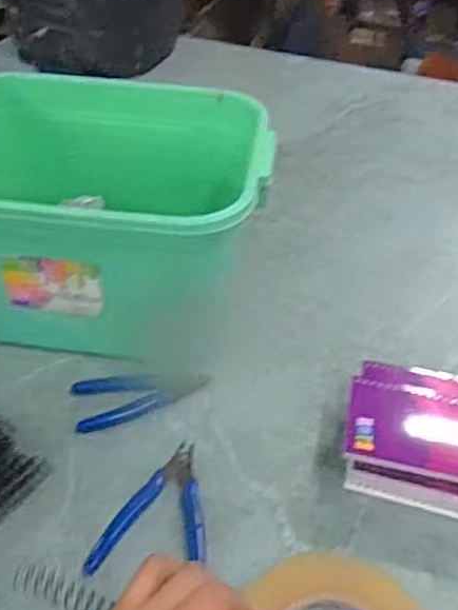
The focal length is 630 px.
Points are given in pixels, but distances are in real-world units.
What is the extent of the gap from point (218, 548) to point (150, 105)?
17.51 inches

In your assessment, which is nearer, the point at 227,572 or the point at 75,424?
the point at 227,572

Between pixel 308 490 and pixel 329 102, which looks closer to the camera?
pixel 308 490

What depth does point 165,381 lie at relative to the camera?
625mm

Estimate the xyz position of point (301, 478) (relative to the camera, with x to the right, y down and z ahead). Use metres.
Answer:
(0.060, 0.142, 0.549)

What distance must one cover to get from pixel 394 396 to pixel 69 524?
0.278m

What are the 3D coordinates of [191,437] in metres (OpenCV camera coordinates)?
(-0.033, 0.113, 0.571)

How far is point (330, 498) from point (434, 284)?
30.5 centimetres

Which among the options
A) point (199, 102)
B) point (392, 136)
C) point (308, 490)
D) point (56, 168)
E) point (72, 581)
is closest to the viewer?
point (72, 581)

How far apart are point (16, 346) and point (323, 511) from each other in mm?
328

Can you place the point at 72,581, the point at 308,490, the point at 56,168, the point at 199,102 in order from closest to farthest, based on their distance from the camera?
the point at 72,581, the point at 308,490, the point at 199,102, the point at 56,168

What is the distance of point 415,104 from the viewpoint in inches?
40.62

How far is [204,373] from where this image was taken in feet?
2.083

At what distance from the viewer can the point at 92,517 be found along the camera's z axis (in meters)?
0.527

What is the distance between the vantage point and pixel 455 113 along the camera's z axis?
3.355 ft

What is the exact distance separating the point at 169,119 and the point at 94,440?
0.350 meters

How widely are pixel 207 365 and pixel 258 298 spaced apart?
0.103 m

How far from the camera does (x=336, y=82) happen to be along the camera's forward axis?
1108mm

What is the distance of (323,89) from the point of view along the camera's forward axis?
1080 mm

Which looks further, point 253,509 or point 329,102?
point 329,102

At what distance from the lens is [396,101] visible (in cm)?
103.4

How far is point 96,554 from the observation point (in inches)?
19.47

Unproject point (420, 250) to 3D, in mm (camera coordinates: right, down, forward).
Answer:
(235, -69, 774)
